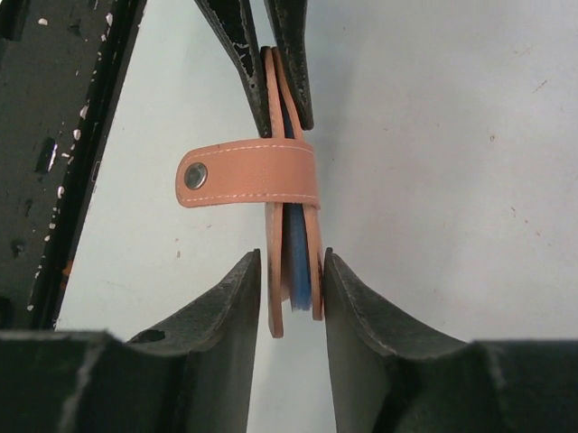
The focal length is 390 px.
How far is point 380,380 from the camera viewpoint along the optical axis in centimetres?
5.1

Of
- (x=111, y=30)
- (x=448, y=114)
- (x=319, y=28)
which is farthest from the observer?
(x=448, y=114)

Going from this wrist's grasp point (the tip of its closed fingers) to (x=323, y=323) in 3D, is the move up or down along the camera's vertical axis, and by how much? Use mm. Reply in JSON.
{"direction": "down", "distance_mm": 55}

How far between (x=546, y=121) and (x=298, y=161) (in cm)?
26.0

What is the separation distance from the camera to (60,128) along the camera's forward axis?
215mm

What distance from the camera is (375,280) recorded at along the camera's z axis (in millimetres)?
269

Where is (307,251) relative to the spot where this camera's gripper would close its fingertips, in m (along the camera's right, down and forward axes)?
(0.006, -0.005, -0.011)

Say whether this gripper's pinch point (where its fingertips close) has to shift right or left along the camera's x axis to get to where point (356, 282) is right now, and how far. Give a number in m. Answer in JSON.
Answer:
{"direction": "right", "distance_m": 0.018}

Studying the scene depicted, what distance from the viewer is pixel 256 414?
25.7 centimetres

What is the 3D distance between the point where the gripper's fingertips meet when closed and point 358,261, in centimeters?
12.5

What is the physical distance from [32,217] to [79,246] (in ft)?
0.09

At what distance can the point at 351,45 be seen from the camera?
25.2 cm

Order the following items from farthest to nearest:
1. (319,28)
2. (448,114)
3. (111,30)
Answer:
(448,114) → (319,28) → (111,30)

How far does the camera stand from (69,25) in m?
0.21

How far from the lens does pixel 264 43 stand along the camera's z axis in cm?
23.6

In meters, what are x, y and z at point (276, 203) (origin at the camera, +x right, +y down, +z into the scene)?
(-0.004, -0.004, 0.131)

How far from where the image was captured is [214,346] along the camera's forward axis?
0.221ft

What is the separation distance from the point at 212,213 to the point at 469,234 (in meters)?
0.19

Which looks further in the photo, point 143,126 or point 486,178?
point 486,178

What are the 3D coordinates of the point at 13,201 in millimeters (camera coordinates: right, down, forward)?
(-149, -8, 212)

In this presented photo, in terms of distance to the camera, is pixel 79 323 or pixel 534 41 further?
pixel 534 41

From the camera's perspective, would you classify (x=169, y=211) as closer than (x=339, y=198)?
Yes

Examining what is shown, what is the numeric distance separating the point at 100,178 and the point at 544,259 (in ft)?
1.07

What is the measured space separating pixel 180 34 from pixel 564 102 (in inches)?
11.30

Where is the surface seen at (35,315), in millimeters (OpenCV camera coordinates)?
(-143, 56, 221)

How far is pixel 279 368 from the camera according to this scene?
25.8 cm

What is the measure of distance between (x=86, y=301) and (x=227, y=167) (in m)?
0.15
